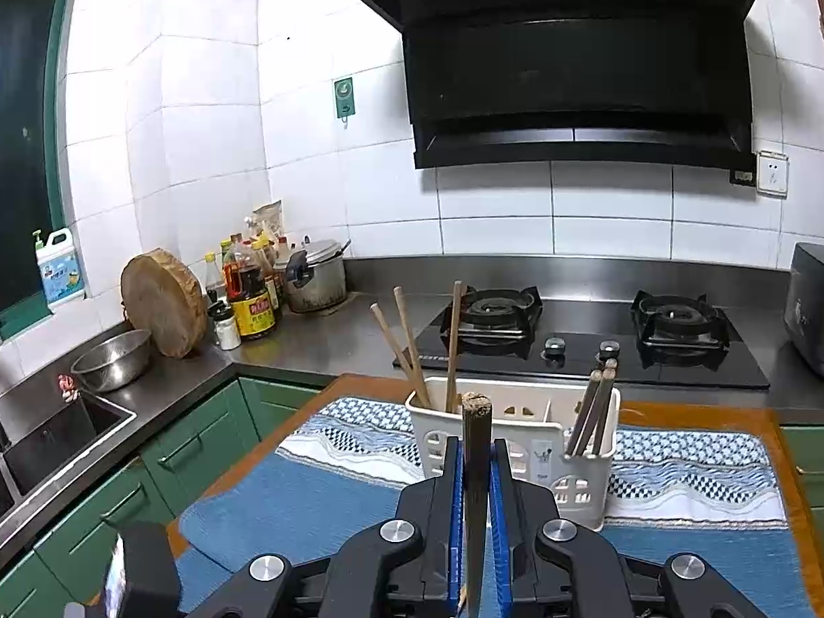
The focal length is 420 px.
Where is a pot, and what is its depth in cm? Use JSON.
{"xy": [318, 282], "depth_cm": 115.7}
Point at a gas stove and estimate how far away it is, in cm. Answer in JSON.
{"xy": [579, 339], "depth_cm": 89.0}
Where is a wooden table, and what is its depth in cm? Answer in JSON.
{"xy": [804, 495], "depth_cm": 37.0}
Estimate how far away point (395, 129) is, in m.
1.10
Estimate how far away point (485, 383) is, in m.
0.42
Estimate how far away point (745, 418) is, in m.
0.53
